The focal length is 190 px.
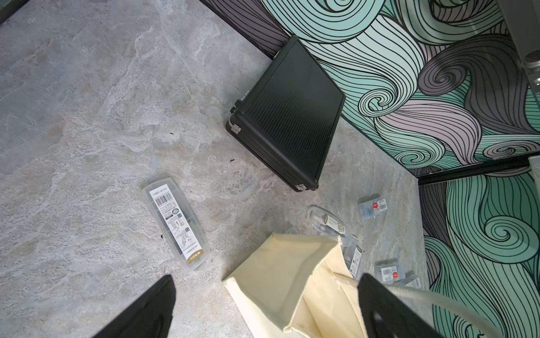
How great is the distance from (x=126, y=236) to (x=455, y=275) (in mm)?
998

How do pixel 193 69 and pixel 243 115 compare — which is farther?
pixel 193 69

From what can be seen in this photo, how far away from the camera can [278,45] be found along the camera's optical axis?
1.627 ft

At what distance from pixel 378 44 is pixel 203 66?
1.364 ft

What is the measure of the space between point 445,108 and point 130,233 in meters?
0.827

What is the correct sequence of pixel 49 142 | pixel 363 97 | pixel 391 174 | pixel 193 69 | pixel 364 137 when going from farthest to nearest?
pixel 391 174 > pixel 364 137 > pixel 363 97 > pixel 193 69 > pixel 49 142

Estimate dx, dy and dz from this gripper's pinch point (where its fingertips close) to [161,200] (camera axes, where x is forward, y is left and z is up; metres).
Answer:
(0.176, 0.151, 0.014)

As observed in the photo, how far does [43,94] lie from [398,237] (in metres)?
0.873

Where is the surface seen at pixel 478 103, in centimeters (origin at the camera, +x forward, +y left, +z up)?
(52.8, -59.3, 18.2)

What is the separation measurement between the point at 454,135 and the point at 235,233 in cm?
78.5

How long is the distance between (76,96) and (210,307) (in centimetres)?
34.4

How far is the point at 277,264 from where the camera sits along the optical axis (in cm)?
27.0

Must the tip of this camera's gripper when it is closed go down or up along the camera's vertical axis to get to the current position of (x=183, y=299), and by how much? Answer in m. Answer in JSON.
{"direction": "down", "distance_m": 0.121}

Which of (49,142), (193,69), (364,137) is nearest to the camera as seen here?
(49,142)

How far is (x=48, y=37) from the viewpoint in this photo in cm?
26.5

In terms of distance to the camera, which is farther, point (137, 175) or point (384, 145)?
point (384, 145)

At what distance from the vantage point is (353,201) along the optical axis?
53.9 cm

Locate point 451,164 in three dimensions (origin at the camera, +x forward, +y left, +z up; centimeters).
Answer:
(75.8, -74.3, 3.2)

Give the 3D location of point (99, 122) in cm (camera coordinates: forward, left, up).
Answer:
(27.1, 24.0, 6.8)

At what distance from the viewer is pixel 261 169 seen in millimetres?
396

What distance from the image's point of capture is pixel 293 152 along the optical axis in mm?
367

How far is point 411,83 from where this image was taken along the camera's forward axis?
1.717 ft

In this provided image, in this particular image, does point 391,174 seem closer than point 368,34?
No

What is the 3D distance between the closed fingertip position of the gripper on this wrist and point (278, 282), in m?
0.164

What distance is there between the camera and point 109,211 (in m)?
0.253

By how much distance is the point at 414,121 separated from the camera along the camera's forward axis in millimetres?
627

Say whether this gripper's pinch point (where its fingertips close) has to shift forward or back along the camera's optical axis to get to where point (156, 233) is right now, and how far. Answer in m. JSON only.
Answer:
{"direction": "forward", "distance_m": 0.181}
